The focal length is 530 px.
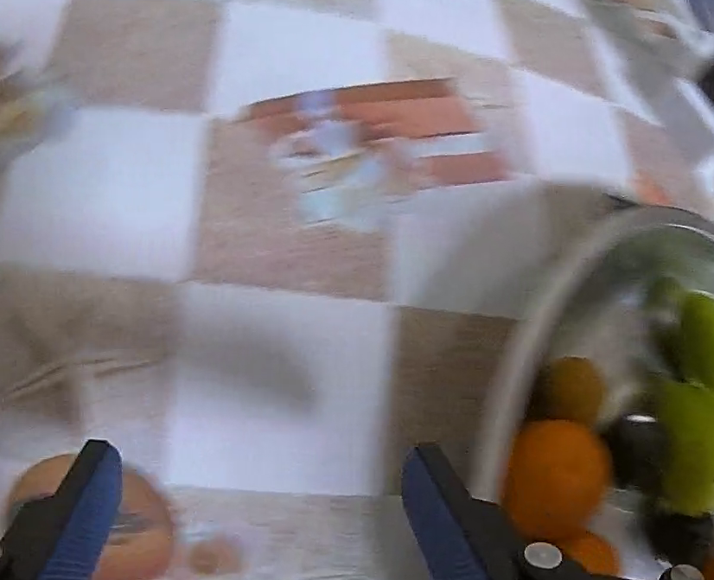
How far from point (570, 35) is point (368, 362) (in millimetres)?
221

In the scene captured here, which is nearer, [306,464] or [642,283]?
[306,464]

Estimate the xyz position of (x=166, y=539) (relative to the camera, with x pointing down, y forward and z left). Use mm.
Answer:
(73, 134, 53)

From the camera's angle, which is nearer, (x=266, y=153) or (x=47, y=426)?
(x=47, y=426)

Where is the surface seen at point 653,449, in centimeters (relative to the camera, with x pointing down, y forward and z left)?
(5.6, 16.8, -11.2)

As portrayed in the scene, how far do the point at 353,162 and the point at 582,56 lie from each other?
6.49 inches

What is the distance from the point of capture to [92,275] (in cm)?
14.9

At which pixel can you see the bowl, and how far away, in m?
(610, 334), 0.200 m

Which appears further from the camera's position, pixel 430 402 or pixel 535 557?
pixel 430 402

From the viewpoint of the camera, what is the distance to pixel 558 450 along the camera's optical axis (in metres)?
0.146

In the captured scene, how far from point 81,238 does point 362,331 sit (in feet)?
0.312

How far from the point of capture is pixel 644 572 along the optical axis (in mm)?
179

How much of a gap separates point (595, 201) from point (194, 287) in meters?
0.174

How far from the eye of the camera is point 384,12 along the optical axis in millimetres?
215

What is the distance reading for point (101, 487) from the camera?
0.300ft

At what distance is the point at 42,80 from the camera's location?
0.161 metres

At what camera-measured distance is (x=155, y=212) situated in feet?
0.527

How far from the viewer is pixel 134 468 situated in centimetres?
13.7
